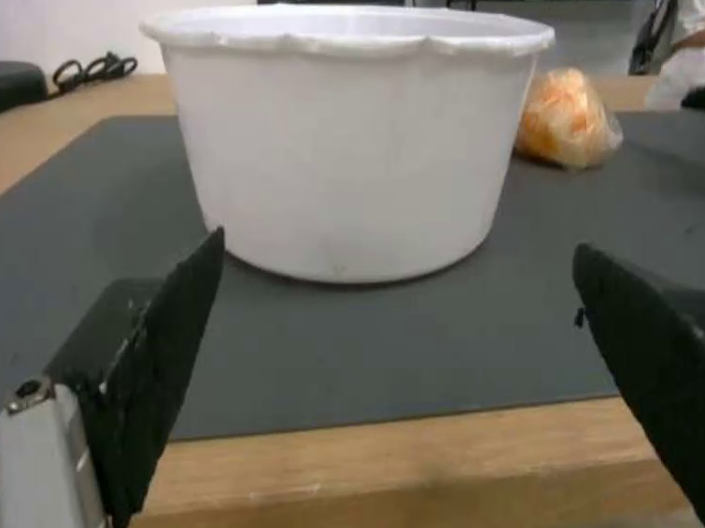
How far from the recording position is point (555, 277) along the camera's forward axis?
0.256 m

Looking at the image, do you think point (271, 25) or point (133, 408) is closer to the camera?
point (133, 408)

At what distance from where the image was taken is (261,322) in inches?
8.70

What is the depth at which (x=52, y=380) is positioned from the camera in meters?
0.081

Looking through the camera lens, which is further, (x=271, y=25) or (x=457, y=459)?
(x=271, y=25)

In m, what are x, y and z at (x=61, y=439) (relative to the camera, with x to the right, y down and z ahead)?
(-0.045, 0.021, 0.071)

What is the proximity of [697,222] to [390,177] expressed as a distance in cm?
25.1

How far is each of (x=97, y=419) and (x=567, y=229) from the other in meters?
0.294

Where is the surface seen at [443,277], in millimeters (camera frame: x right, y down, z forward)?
(52, 6, 255)

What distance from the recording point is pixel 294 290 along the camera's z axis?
24.2cm

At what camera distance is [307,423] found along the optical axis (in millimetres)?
172

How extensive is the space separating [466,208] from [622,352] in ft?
0.482

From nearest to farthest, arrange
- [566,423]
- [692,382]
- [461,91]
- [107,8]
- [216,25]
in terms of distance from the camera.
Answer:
[692,382] → [566,423] → [461,91] → [216,25] → [107,8]

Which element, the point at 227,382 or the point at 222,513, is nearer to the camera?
the point at 222,513

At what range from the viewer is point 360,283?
247 mm

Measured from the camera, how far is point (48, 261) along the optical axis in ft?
0.849

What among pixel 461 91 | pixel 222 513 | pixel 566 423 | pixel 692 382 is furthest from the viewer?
pixel 461 91

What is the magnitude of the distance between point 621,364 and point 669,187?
33.3 centimetres

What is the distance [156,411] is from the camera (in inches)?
3.78

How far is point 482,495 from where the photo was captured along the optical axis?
0.153 m

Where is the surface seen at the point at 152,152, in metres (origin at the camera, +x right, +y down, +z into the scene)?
(-0.177, -0.075, 0.405)

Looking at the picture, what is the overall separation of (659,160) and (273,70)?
0.392 meters

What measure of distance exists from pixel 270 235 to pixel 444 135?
9.5cm
